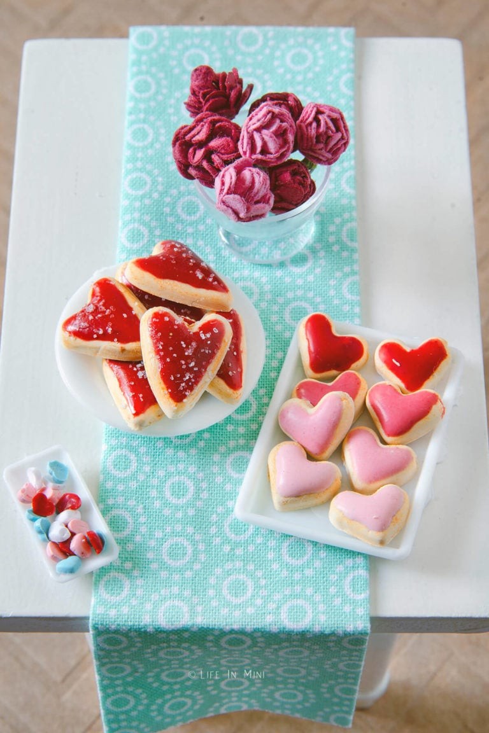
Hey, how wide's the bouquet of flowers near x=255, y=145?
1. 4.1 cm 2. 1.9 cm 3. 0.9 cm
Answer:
2. 1.9 cm
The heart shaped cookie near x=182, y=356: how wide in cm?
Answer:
1.1 cm.
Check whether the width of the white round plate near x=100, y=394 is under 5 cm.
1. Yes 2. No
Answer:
1. Yes
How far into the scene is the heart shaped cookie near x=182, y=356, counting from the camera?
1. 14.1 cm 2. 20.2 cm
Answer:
1. 14.1 cm
